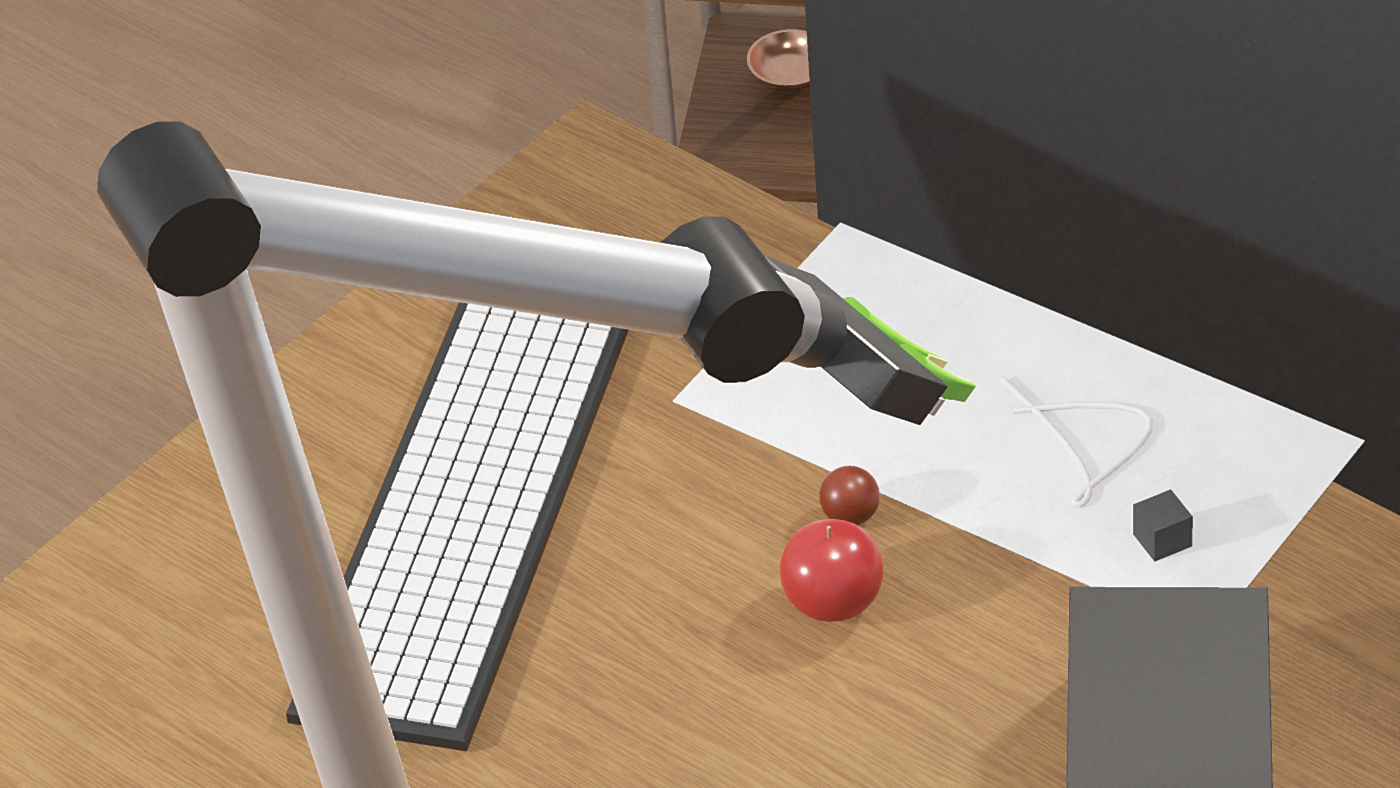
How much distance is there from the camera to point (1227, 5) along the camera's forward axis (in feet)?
12.379

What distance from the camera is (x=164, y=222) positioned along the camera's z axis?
267.9cm

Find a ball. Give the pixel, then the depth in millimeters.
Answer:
[849, 494], 3521 millimeters

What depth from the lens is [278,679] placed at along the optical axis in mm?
3480

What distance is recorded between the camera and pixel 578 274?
9.211 ft

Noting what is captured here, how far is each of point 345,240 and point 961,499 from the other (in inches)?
36.12

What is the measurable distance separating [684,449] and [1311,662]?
49.2cm

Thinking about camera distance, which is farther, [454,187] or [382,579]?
[454,187]

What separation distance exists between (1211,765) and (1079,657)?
128 mm

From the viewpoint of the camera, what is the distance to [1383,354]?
12.781ft

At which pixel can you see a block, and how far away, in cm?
(1162, 525), 349.0 cm

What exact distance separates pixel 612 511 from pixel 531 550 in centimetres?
7.6

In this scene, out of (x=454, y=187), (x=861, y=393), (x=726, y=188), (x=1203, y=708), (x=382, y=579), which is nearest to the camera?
(x=861, y=393)

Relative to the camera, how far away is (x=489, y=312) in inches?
146.13

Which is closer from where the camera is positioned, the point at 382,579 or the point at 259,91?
the point at 382,579

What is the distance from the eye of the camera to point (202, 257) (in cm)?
270.7

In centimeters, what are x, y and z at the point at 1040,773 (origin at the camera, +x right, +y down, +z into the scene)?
(23.1, 25.7, 337.6)

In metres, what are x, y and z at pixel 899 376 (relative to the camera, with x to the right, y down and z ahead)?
(0.118, -0.010, 2.943)

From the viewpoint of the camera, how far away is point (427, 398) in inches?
143.72
